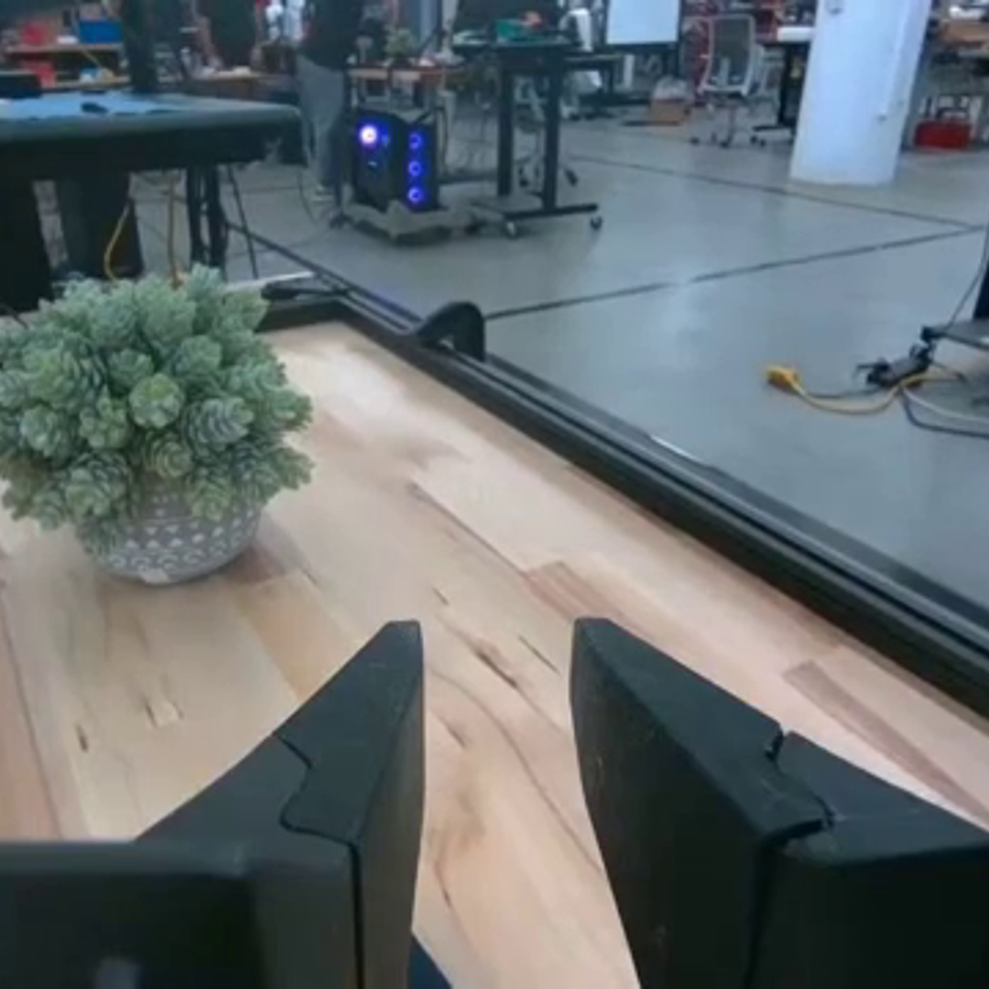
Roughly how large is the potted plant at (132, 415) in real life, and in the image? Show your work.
Physical size ~ 14.0 cm
Edges: (70, 286), (208, 571)
Size in pixels = sqrt((208 - 70)**2 + (571 - 286)**2) = 317 px
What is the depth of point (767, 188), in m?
5.297
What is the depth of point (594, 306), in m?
3.597
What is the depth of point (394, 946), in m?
0.078
